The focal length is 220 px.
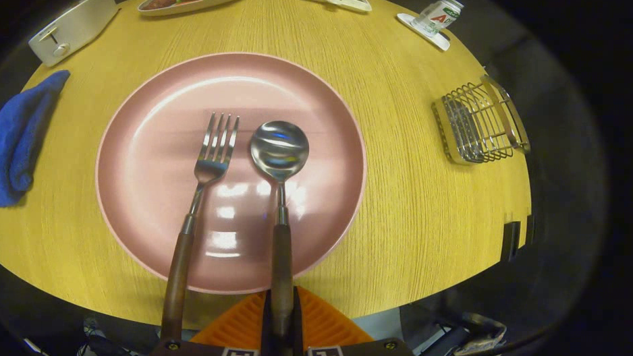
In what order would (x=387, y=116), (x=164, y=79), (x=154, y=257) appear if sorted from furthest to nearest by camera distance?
1. (x=387, y=116)
2. (x=164, y=79)
3. (x=154, y=257)

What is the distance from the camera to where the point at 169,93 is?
5.67 inches

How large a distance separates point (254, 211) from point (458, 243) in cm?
24.9

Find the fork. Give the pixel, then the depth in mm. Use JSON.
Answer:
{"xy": [208, 168], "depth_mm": 144}

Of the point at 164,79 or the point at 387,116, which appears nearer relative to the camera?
the point at 164,79

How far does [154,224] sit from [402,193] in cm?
22.1

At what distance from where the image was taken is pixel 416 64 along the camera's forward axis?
0.962 ft

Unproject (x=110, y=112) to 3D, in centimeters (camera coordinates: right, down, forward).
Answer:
(-18.9, -8.4, 13.3)

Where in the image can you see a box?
(73, 25)

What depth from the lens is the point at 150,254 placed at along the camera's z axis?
112 mm

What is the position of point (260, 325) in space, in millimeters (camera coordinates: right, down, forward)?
(-25, 83, 83)

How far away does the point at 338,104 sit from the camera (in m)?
0.175

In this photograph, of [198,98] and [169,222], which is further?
[198,98]

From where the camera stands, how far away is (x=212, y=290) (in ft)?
0.372

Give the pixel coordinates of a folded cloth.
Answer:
(16, 139)

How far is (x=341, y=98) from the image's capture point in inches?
6.80

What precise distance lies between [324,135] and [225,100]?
90 millimetres

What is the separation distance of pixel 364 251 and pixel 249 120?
0.160 m

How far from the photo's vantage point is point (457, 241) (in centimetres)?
22.9

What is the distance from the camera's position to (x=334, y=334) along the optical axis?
78mm

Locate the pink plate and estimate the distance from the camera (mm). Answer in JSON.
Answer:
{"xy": [144, 156], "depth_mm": 134}

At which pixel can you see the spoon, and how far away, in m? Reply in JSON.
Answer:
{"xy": [280, 156], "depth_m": 0.159}

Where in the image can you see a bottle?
(438, 16)
